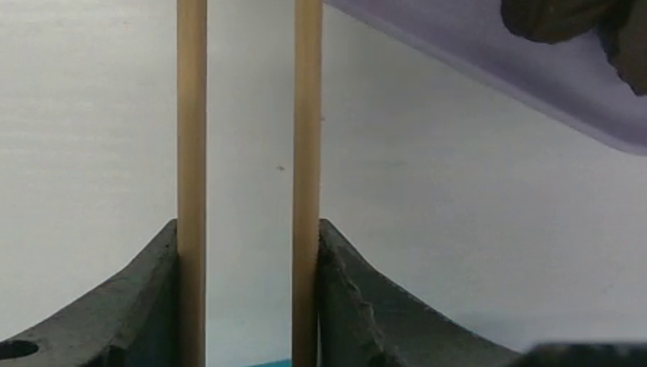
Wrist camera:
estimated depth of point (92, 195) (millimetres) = 187
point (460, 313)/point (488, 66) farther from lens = point (460, 313)
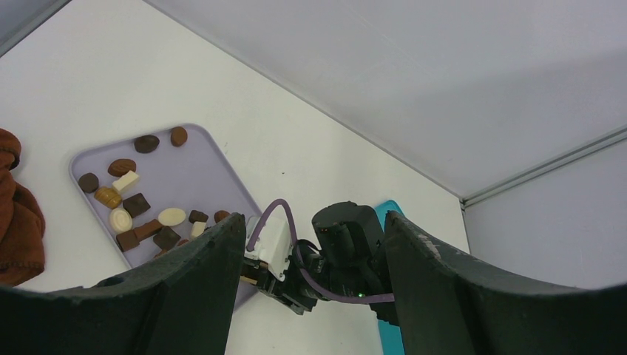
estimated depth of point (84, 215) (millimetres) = 411
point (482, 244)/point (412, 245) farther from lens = point (482, 244)
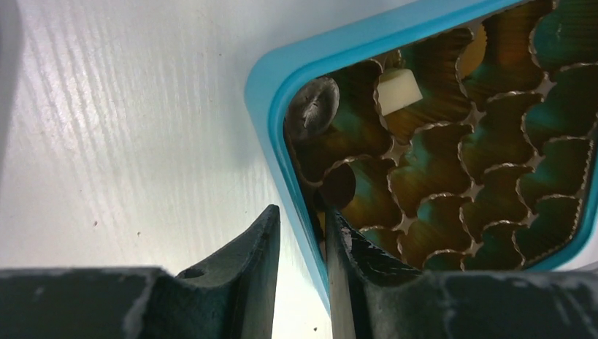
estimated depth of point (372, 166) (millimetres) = 151
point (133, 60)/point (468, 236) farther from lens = point (468, 236)
